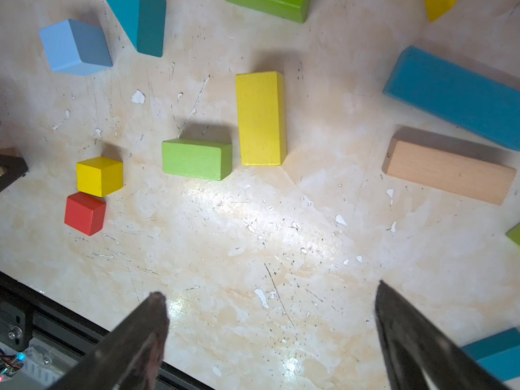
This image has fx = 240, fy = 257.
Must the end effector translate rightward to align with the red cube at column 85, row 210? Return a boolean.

false

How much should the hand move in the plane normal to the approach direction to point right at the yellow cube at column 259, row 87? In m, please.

left 0.010 metres / up 0.059 metres

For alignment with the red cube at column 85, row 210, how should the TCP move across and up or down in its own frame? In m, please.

left 0.180 metres / down 0.051 metres

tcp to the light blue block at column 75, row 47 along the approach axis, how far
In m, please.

0.136 metres

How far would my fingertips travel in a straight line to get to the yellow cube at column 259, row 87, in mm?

120 millimetres

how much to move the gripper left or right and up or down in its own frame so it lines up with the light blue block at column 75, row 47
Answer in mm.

left 149 millimetres / up 81 millimetres

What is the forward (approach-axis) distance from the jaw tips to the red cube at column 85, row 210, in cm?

12.7 centimetres

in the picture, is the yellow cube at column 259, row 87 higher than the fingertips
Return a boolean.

true

